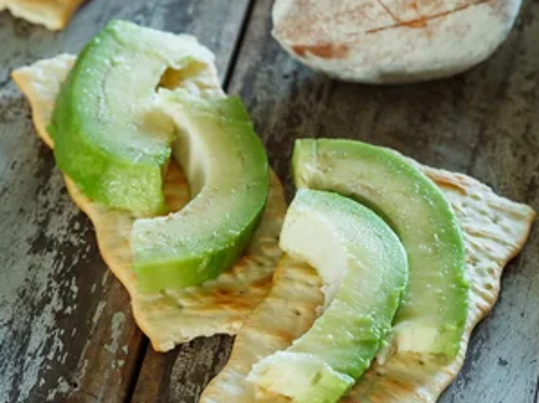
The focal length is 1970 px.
The direct distance between the green avocado slice at (347, 299) and the cracker at (384, 387) works out to 2.0 cm.
